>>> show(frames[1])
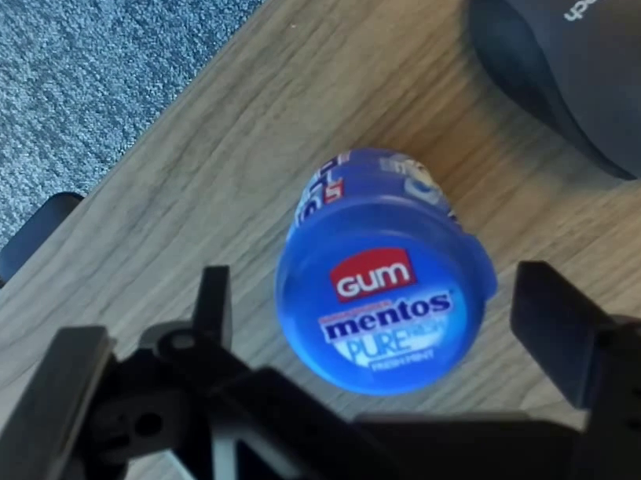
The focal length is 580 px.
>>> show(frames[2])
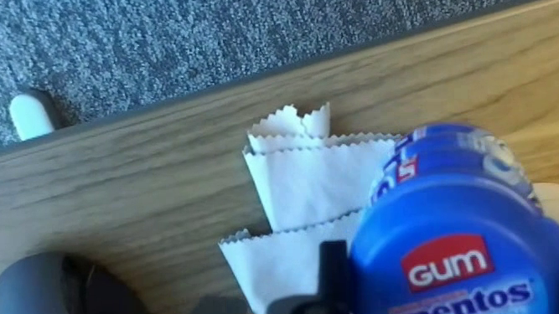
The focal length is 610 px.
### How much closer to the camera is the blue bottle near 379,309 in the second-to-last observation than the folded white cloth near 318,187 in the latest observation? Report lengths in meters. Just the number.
0.117

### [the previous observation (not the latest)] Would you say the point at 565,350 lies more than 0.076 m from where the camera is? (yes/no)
Yes.

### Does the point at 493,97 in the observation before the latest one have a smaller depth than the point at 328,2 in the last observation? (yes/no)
Yes.

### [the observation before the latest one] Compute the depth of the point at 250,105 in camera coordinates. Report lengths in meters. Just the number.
0.231

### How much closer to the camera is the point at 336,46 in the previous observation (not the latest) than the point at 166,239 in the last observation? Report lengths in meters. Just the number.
0.063

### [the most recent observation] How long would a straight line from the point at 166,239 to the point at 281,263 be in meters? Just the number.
0.054

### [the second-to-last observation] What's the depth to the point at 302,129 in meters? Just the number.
0.231

